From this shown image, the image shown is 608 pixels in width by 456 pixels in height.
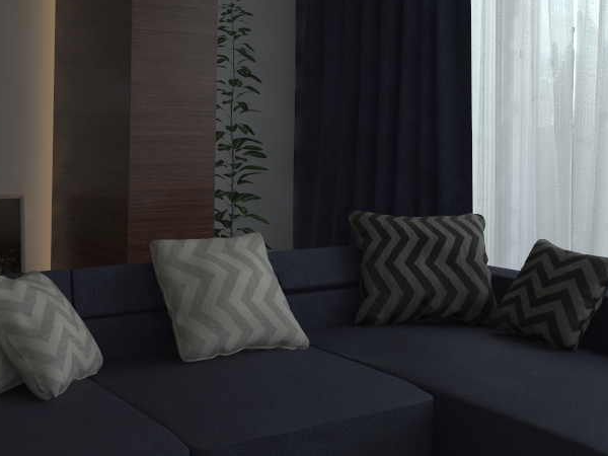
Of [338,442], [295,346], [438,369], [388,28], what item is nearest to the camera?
[338,442]

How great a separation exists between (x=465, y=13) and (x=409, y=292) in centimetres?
173

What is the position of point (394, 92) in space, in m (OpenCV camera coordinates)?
(0.52, -0.77, 5.06)

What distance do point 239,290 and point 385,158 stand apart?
2187mm

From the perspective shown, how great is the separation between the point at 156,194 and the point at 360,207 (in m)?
1.49

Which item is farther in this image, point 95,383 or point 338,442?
point 95,383

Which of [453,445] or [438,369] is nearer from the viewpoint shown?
[453,445]

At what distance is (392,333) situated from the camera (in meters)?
3.41

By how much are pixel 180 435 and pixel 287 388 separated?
1.45 ft

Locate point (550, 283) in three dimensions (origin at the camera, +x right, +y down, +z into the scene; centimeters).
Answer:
(91, 20, 334)

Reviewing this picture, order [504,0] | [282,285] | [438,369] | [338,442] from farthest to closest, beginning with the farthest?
[504,0] > [282,285] > [438,369] > [338,442]

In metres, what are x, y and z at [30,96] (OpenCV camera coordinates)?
(-1.54, -0.74, 5.01)

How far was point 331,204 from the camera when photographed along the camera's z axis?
5.62 m

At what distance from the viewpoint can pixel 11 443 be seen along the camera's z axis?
2.27 metres

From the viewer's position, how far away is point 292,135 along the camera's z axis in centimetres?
590

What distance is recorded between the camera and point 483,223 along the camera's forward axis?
12.6 ft

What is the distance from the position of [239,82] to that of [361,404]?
263 cm

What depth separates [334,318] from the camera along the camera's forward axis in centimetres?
365

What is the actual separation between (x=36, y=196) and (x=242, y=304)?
7.92 ft

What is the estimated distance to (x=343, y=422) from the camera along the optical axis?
258 centimetres

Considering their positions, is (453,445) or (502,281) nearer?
(453,445)

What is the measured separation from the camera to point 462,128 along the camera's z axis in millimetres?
4656

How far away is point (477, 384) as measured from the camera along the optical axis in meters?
2.82
